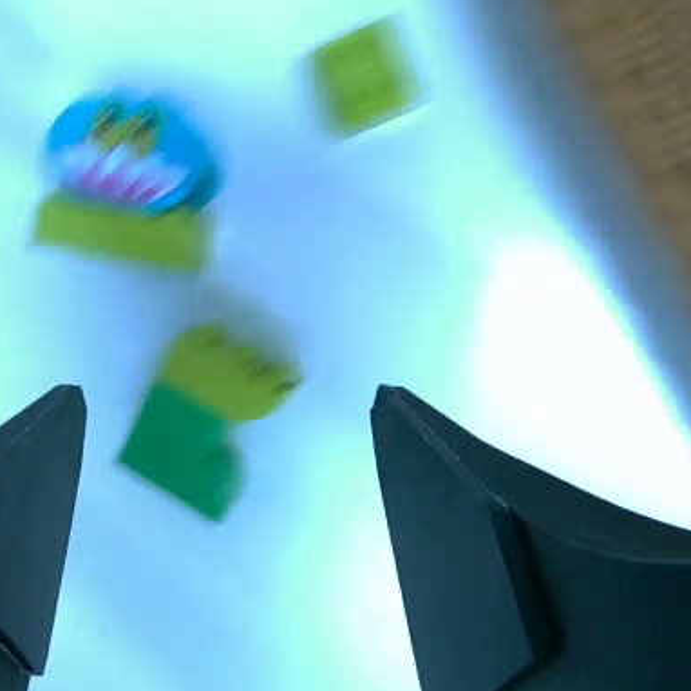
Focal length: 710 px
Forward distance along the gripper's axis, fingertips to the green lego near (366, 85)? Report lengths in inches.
Approximately 5.5 inches.
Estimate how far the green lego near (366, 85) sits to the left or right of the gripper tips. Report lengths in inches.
1.9 inches to the right.
